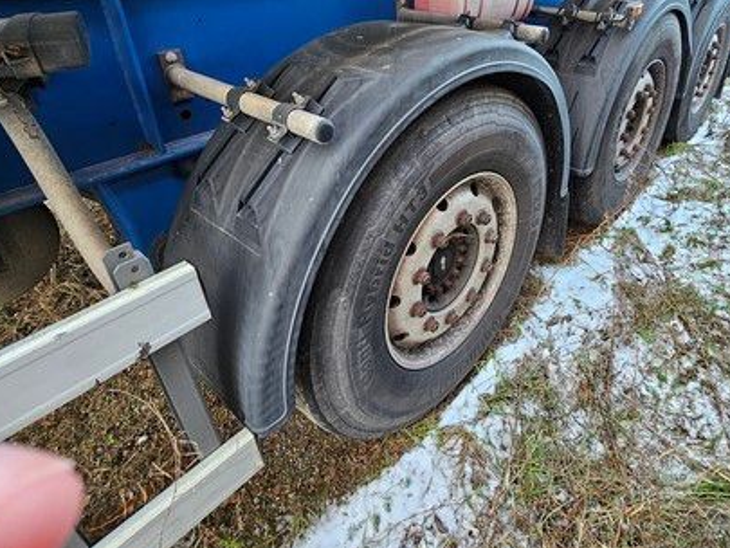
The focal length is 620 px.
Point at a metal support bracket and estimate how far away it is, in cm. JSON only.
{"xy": [168, 359], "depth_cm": 121.0}
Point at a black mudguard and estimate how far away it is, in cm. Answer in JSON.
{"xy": [312, 188], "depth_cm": 130.8}
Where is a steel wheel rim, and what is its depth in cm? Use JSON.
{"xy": [451, 271], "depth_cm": 195.9}
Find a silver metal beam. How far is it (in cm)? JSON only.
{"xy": [62, 357], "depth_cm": 100.9}
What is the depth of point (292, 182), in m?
1.328
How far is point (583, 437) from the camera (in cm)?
197.1
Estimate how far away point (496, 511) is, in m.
1.765
